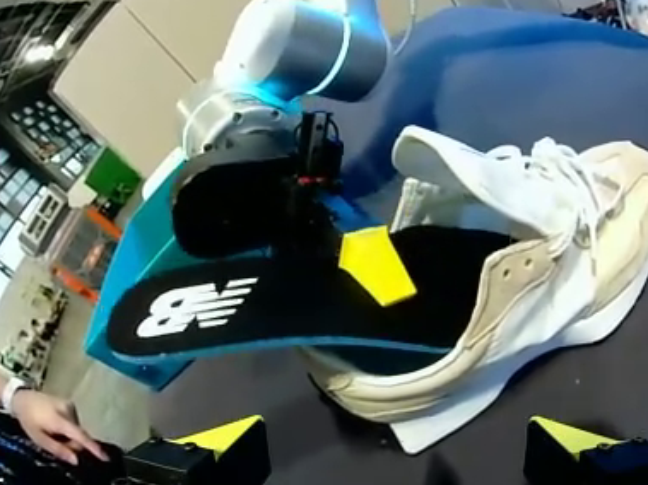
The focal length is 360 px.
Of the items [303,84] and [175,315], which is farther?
[303,84]

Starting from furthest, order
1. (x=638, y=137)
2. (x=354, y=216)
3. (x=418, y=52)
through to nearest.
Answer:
1. (x=418, y=52)
2. (x=638, y=137)
3. (x=354, y=216)

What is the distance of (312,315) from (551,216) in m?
0.123

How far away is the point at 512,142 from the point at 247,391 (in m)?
0.400

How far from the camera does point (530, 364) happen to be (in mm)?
203

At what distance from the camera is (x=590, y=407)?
0.159 m

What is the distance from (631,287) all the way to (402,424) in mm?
172

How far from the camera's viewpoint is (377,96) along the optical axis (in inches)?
25.26

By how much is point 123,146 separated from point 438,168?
2736 mm

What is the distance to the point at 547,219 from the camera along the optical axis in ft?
0.484

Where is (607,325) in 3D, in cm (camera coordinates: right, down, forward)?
(17.2, 4.7, 16.7)

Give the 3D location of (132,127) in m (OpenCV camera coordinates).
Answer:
(-1.400, -0.844, 2.246)

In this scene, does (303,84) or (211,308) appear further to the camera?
(303,84)

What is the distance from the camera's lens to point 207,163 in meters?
0.212

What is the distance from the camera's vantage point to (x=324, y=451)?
0.264m

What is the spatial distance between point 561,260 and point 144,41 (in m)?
2.579

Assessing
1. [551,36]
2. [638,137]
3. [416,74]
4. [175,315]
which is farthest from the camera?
[416,74]

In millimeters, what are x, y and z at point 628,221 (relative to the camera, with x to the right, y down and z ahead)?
(175, -19, 157)

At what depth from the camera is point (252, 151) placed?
0.234 metres

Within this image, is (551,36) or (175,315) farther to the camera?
(551,36)

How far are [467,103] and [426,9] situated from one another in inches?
71.89

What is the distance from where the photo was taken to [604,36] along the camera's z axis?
0.370 metres

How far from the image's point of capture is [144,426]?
2035 millimetres
